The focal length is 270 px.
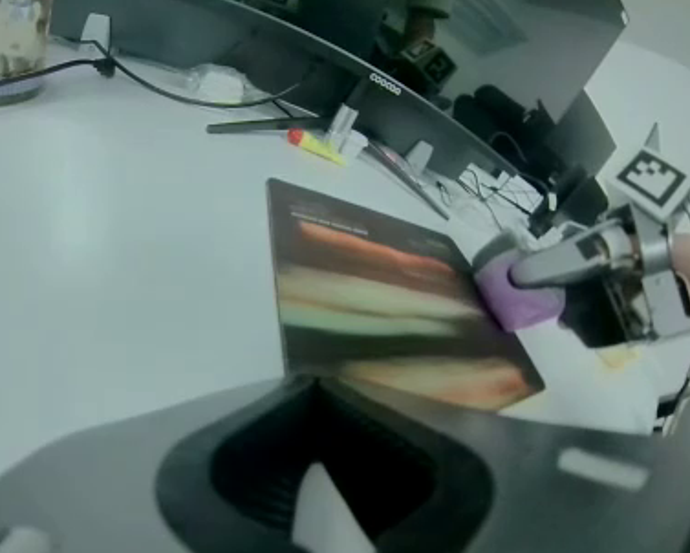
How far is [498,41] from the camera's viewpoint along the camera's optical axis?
2.300 metres

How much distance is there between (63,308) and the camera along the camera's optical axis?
7.9 cm

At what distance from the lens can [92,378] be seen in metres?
0.075

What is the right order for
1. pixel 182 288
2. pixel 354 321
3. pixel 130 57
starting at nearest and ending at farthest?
1. pixel 182 288
2. pixel 354 321
3. pixel 130 57

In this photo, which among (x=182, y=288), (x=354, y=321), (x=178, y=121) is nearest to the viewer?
(x=182, y=288)

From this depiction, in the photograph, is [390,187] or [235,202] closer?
[235,202]

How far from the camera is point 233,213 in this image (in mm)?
168

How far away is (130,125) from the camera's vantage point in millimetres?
167

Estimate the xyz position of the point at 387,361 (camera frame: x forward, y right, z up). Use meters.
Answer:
(0.153, 0.024, -0.047)

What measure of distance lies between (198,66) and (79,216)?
10.73 inches

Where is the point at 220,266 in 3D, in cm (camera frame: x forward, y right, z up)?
(13.7, -6.6, 0.4)

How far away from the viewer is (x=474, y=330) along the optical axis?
22.3 cm

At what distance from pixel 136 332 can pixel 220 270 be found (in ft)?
0.176

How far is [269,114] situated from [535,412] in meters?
0.435

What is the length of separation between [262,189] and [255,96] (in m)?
0.206

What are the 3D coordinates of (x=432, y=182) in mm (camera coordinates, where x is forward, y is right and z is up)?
(503, 171, 177)

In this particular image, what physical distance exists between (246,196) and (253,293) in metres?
0.086

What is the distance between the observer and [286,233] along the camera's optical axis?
17.9 centimetres

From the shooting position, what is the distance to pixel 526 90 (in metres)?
2.242

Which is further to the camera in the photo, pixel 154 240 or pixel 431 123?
pixel 431 123

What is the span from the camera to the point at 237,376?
0.108 m

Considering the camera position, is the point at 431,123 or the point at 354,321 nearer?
the point at 354,321

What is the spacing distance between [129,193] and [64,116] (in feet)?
0.393
